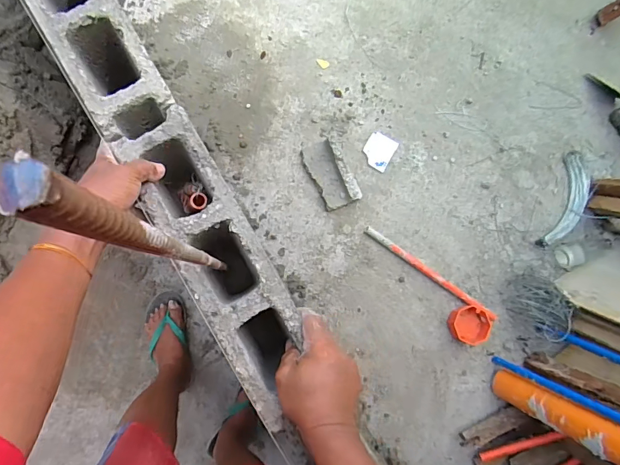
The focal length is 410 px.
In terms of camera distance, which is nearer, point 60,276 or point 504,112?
point 60,276

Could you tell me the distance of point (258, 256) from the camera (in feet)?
1.562

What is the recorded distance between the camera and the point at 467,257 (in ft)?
4.210

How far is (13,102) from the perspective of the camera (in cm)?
99.6

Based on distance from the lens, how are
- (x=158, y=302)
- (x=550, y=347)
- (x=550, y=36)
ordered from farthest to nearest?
(x=550, y=36)
(x=550, y=347)
(x=158, y=302)

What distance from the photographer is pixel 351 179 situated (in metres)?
1.197

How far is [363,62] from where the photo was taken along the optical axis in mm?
1298

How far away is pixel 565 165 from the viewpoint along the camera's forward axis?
4.513ft

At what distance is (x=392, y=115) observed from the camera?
4.272 ft

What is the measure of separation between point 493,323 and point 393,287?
31.7 centimetres

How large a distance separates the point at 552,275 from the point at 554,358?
0.256m

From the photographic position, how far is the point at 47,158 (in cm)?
105.2

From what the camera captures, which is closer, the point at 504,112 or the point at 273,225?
the point at 273,225

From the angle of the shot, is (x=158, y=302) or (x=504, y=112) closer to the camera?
(x=158, y=302)

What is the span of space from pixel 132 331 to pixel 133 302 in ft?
0.258

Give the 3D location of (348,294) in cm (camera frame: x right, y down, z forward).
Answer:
(11.0, 18.1, 121.2)

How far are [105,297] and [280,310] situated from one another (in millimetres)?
828

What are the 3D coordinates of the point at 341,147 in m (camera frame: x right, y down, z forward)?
(0.092, -0.250, 1.230)

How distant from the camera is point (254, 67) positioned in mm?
1238

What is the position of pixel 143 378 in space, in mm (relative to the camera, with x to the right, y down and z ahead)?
(-453, 398, 1103)

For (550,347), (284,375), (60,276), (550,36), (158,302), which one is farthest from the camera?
(550,36)

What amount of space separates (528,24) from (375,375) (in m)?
1.241

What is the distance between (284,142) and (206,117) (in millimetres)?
238
